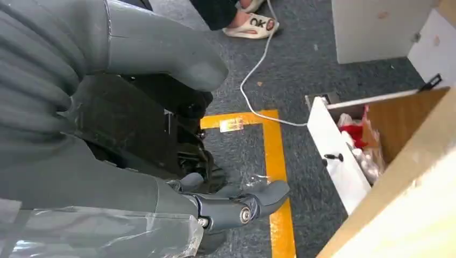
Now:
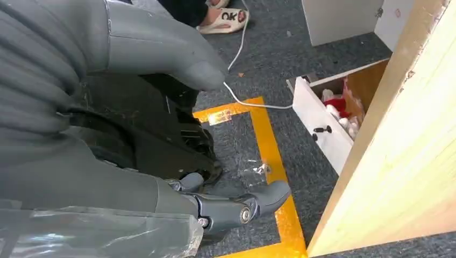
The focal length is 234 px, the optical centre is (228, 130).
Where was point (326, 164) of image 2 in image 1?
[333, 192]
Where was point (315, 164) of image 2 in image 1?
[321, 190]
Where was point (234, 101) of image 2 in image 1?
[248, 110]
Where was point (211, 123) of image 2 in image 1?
[221, 130]
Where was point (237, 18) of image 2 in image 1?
[265, 25]
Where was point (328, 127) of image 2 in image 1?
[340, 155]
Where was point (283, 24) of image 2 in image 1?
[311, 36]
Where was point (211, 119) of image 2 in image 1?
[222, 126]
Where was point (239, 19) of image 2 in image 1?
[267, 27]
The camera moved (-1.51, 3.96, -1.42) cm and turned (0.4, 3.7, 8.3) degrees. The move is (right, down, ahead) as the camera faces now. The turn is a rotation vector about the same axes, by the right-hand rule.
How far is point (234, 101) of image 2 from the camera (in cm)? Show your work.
Match in image 1: (248, 110)
Lens distortion: small
Without the rotation = (248, 110) rotated by (-0.4, -3.7, -8.3) degrees = (230, 110)
Shift in y = 110 - 101 = 9 px, too small to triangulate
Depth by eye ~ 97.8 cm
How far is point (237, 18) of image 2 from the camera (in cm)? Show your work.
Match in image 1: (265, 25)
Lens distortion: small
Without the rotation = (265, 25) rotated by (-0.4, -3.7, -8.3) degrees = (234, 24)
Shift in y = 24 - 18 = 6 px, too small to triangulate
Depth by eye ~ 129.5 cm
